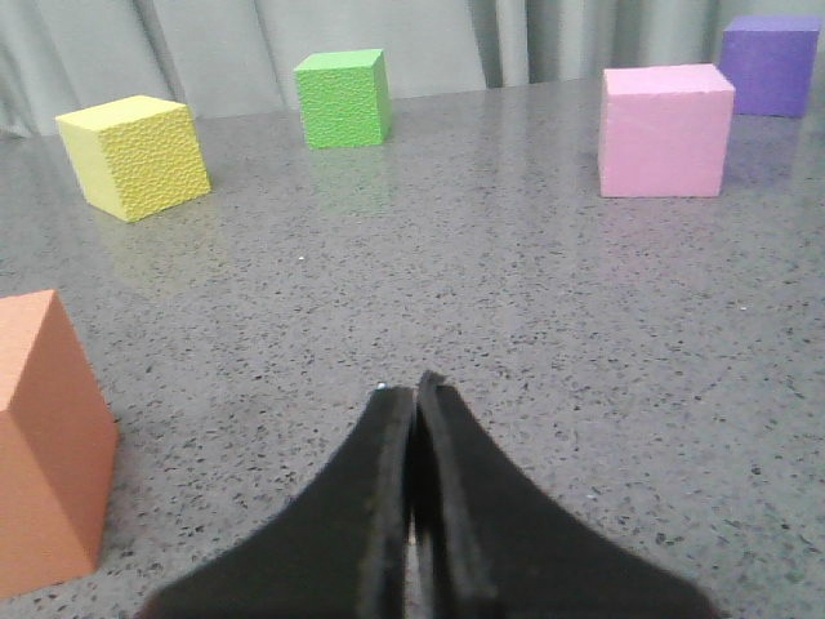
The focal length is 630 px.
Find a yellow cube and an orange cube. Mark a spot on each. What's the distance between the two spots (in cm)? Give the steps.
Yellow cube: at (133, 148), depth ≈ 38.5 cm
Orange cube: at (58, 432), depth ≈ 17.6 cm
Gap in the image plane ≈ 14.1 cm
Depth gap = 38.5 − 17.6 = 20.9 cm
Distance = √(gap in the image plane² + depth gap²) = √(14.1² + 20.9²) = 25.2 cm
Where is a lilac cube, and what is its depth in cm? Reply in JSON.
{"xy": [768, 50], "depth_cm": 44.5}
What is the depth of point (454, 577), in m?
0.067
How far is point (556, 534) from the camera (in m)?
0.070
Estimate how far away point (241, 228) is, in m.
0.375
